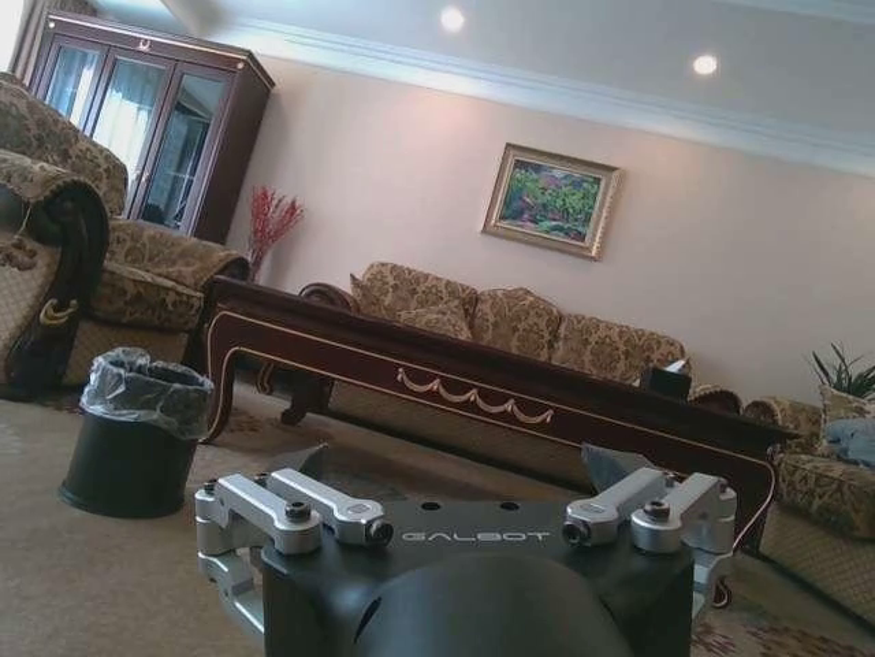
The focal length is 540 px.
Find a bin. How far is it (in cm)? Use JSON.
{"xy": [134, 431], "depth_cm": 96.5}
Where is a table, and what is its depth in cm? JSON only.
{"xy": [465, 385], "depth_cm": 151.1}
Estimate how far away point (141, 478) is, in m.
0.990
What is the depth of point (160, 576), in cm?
81.5
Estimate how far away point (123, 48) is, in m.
3.570
